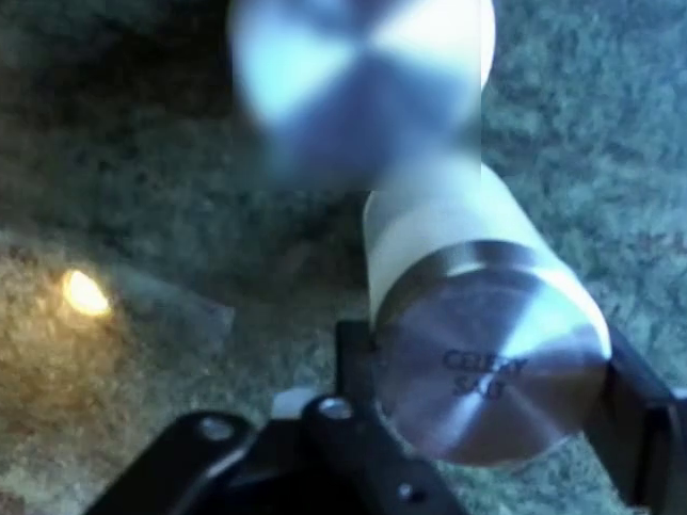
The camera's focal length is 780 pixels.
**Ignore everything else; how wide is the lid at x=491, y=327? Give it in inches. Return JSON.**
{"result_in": 1.7}

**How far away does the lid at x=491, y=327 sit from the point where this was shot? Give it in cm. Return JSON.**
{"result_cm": 14.3}

